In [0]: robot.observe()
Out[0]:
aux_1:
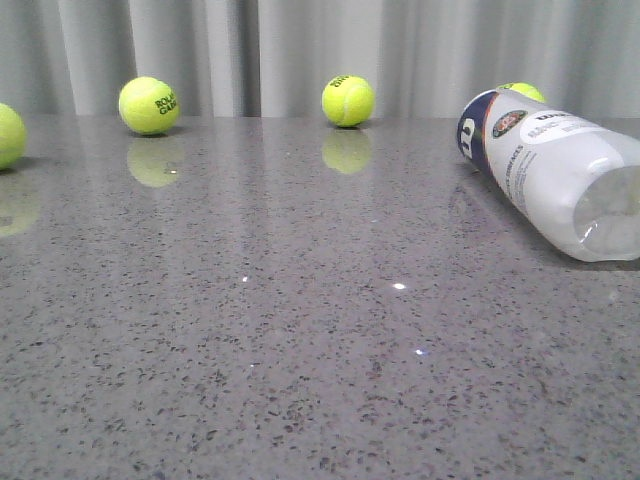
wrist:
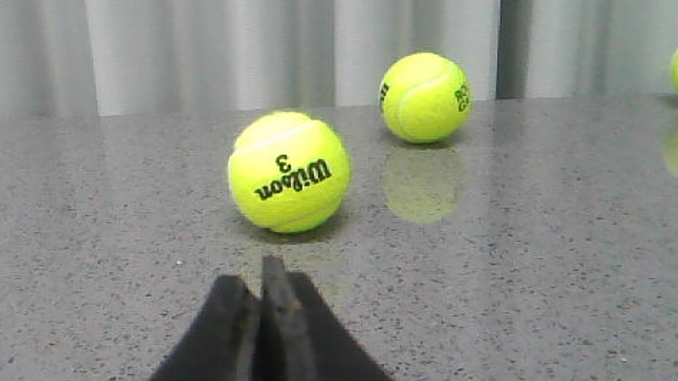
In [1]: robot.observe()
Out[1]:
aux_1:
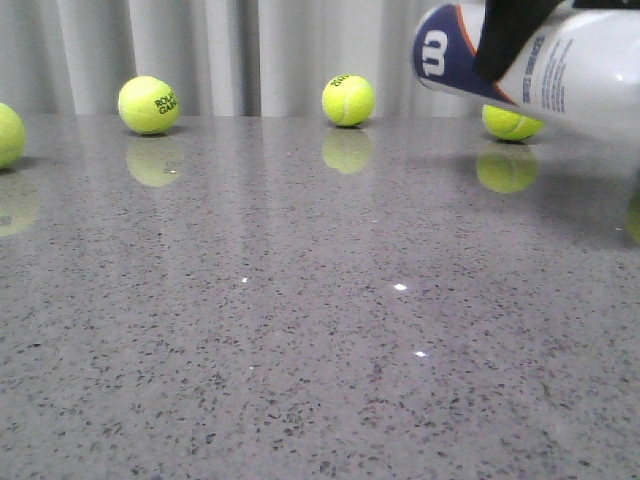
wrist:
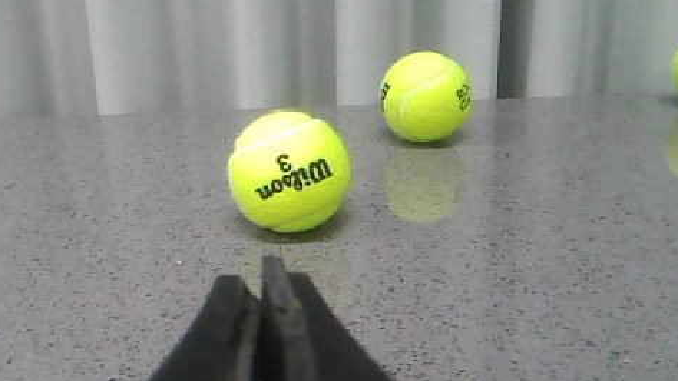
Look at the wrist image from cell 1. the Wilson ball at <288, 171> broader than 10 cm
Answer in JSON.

{"answer": false}

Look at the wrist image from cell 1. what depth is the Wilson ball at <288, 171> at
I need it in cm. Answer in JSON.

{"answer_cm": 36.3}

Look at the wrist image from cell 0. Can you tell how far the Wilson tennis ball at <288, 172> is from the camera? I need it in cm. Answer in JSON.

{"answer_cm": 36.5}

